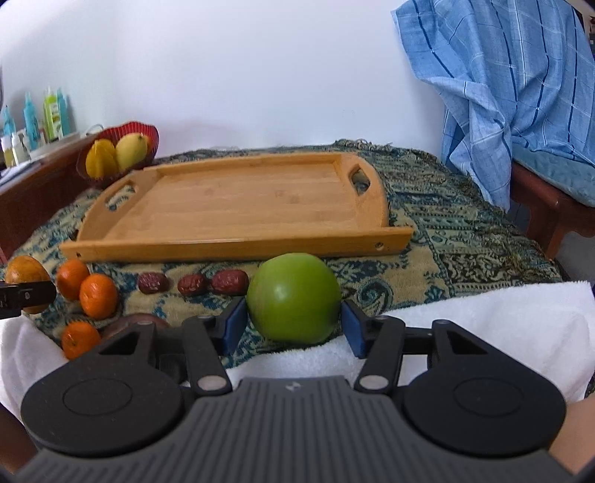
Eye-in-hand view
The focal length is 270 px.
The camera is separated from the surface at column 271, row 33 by 57.4 centimetres.
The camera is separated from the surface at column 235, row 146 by 73.4 centimetres.
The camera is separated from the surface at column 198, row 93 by 65.6 centimetres.
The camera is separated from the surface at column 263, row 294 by 12.4 centimetres.
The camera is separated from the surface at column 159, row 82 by 63.3 centimetres.
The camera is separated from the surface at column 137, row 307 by 20.3 centimetres.
